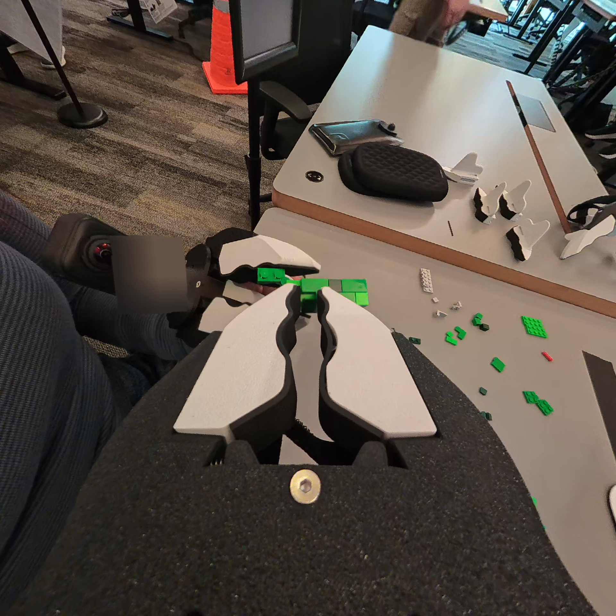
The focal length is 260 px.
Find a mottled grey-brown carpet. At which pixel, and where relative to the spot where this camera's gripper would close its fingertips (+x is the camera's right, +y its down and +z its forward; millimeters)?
[140, 140], offset (-1002, -992, 1398)

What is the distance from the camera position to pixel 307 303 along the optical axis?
0.457 ft

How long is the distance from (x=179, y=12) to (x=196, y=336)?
411.6cm

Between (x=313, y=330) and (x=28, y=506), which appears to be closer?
(x=28, y=506)

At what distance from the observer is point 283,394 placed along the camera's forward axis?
71 mm

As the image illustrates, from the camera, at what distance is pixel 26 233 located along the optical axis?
0.790ft

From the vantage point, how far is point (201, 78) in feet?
6.67

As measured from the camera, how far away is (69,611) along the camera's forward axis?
0.04 meters

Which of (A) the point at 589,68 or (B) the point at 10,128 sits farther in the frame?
(A) the point at 589,68

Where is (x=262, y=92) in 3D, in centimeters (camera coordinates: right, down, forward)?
(-14.3, -67.3, 80.9)

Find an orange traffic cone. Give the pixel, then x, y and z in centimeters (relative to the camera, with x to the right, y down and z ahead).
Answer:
(222, 53), at (-59.0, -176.4, 179.0)

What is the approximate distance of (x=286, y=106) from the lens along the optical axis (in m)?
0.78

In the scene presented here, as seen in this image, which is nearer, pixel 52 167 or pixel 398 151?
pixel 398 151

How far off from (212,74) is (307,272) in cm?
257.3

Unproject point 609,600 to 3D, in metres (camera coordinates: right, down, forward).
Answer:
(0.303, 0.294, 0.260)

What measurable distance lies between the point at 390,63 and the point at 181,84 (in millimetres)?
1833

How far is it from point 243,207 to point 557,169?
1255 millimetres

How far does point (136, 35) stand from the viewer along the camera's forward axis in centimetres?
223.0

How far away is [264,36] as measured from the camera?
0.44 metres
